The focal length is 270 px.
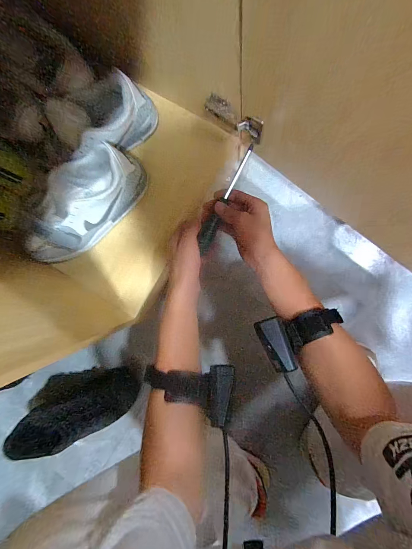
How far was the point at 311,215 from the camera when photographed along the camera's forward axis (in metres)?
0.566

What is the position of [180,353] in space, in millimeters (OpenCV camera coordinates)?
(-32, 101, 346)

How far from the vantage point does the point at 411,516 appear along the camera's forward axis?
0.203m

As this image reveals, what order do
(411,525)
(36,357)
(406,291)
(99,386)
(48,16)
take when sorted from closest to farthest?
(411,525) < (36,357) < (48,16) < (406,291) < (99,386)

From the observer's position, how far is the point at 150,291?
514mm

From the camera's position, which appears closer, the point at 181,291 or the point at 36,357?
the point at 36,357

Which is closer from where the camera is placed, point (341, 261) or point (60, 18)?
point (60, 18)

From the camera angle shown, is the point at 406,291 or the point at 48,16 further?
the point at 406,291

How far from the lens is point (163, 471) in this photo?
11.50 inches

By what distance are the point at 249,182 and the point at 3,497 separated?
0.929 metres

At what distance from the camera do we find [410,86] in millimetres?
490

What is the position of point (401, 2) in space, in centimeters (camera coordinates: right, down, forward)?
(33.1, -46.0, 45.6)

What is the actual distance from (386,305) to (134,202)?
1.785 ft

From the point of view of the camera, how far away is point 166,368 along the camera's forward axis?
1.086ft

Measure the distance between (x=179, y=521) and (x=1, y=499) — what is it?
26.33 inches

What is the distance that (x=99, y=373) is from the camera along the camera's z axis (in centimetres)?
61.3

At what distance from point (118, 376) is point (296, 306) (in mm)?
461

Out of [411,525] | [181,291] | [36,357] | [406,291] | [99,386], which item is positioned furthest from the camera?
[99,386]

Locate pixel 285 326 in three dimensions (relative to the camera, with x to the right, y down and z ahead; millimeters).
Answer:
(104, 68, 356)

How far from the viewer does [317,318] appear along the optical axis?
34.6 cm

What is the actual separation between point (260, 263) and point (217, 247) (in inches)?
8.02

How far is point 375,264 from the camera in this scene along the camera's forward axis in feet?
1.834

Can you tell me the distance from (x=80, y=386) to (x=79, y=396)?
0.021 m
